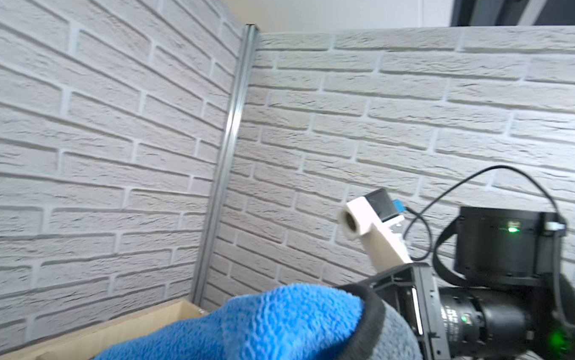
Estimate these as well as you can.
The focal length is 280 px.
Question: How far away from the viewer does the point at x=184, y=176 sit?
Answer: Depth: 28.0 inches.

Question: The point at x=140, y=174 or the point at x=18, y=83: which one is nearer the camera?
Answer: The point at x=18, y=83 is closer to the camera.

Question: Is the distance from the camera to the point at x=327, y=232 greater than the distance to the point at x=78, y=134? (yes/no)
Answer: yes

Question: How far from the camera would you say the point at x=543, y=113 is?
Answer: It's 22.4 inches away.

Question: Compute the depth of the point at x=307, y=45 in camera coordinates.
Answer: The depth is 31.4 inches.

